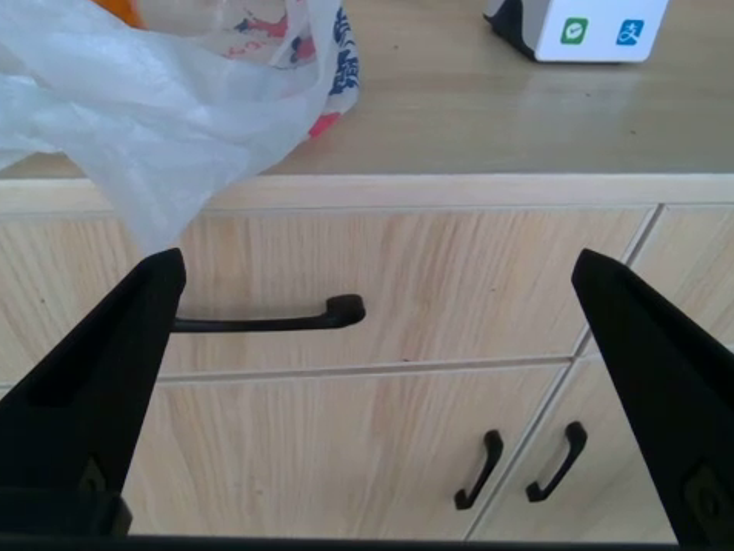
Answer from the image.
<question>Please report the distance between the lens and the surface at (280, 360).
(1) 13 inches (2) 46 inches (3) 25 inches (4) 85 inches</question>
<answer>(1) 13 inches</answer>
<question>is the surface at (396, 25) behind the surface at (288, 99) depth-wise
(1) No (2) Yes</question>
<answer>(2) Yes</answer>
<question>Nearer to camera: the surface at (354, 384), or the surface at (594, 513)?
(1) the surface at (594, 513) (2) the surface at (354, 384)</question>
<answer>(2) the surface at (354, 384)</answer>
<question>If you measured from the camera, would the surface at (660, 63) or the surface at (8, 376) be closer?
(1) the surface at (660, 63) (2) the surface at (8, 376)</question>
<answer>(2) the surface at (8, 376)</answer>
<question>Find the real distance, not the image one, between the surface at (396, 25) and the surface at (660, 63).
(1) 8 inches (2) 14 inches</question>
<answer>(1) 8 inches</answer>
